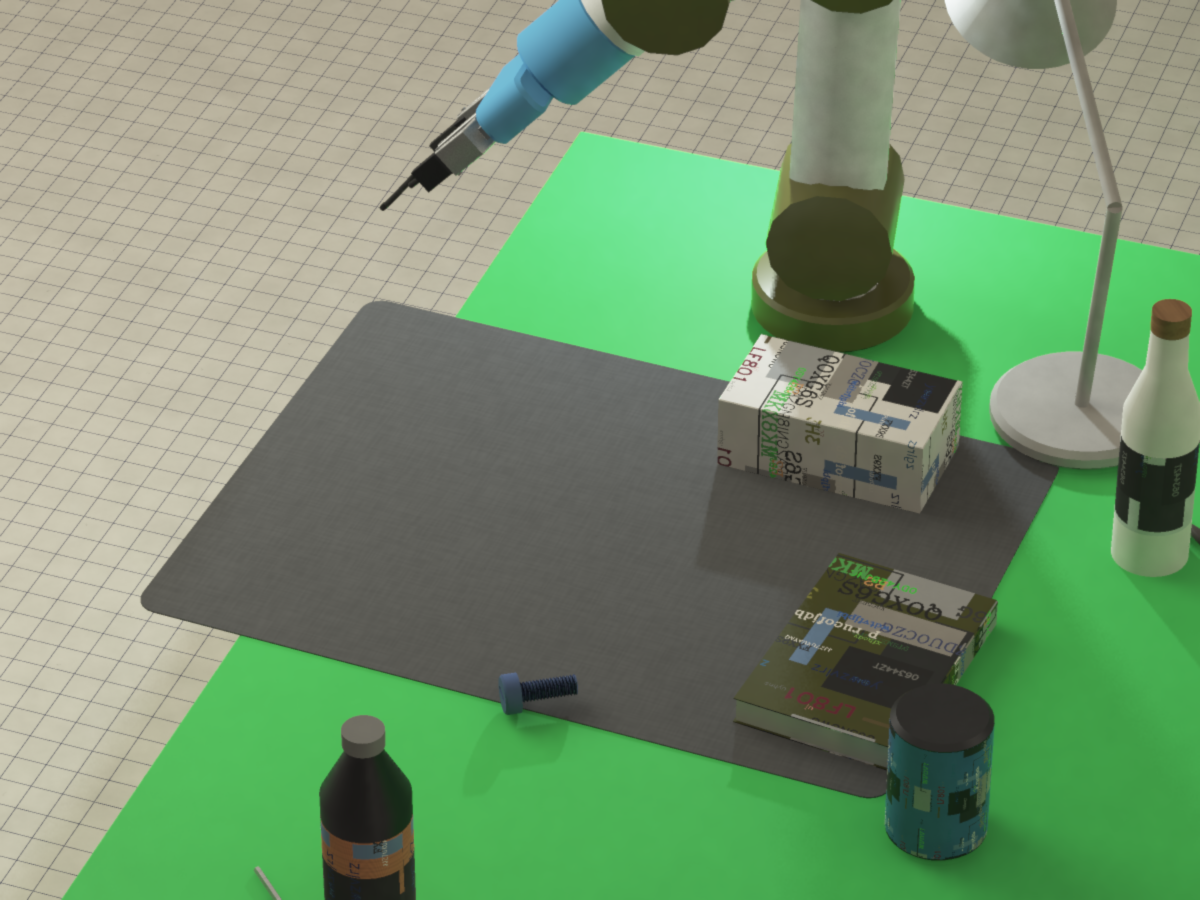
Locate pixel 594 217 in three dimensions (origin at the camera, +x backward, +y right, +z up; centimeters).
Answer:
(-389.1, -0.5, 20.0)

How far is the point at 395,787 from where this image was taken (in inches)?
121.33

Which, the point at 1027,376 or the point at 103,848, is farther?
the point at 1027,376

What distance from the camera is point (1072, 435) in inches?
142.08

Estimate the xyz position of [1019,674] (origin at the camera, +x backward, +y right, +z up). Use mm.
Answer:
(-3402, 315, -169)

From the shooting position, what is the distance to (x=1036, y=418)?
11.900ft

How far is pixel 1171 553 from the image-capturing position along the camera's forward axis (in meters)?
3.485

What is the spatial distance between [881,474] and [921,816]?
0.416 m

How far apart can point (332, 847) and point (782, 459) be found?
637 millimetres

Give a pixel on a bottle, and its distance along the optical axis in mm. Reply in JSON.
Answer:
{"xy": [367, 819], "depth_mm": 3074}

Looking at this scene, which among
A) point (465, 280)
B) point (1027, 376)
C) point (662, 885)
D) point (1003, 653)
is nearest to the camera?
point (662, 885)

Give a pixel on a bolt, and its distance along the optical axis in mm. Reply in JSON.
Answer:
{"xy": [532, 690], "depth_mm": 3355}

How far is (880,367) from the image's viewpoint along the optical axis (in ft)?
11.820

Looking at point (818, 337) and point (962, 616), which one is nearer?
point (962, 616)

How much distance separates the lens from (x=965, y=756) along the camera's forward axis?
317.6 centimetres

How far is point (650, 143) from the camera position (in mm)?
5124

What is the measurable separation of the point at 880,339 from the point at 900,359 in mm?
25

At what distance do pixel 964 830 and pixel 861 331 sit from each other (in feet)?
2.040

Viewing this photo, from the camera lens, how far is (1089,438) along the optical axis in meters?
3.606
